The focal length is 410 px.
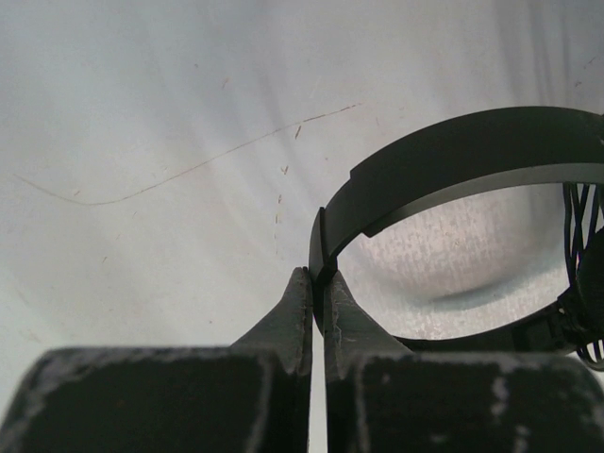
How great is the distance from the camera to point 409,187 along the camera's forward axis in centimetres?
10.3

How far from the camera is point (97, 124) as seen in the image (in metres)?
0.19

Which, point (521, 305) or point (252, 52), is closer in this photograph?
point (252, 52)

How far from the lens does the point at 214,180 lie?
0.20 metres

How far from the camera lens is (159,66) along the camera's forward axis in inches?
6.92

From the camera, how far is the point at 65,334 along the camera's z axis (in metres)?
0.25

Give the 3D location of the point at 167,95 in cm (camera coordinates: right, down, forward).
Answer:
(-5.9, -5.7, 18.1)

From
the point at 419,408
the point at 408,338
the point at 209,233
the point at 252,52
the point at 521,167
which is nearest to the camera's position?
the point at 419,408

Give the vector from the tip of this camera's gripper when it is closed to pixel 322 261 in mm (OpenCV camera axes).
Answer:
(-1, -8, -29)

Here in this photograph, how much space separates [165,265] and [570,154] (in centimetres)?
19.5

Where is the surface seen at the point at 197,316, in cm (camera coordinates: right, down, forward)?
(-6.0, 5.3, 24.1)

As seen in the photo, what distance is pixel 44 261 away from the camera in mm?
227

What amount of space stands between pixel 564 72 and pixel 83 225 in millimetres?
239

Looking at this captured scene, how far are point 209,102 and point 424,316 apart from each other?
16.3 centimetres

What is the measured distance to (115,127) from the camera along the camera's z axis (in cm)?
19.0

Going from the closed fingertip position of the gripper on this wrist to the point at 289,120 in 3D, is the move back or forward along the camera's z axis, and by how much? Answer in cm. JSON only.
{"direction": "forward", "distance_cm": 3.4}

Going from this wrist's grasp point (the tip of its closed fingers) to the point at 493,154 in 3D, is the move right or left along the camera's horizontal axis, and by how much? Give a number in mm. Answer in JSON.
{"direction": "right", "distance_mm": 40}

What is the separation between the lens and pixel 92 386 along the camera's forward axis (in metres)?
0.03

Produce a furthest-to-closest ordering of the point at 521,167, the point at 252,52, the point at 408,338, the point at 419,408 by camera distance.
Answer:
the point at 408,338 → the point at 252,52 → the point at 521,167 → the point at 419,408

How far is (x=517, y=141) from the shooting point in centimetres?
9.6

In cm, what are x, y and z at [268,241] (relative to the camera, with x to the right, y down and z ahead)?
(-1.7, 0.8, 21.4)

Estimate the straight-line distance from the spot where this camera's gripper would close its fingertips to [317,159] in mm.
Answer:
65

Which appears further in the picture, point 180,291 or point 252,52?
point 180,291

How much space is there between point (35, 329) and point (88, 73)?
0.532 feet

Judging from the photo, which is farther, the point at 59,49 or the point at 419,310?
the point at 419,310

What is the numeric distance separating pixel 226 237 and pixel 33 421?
183 mm
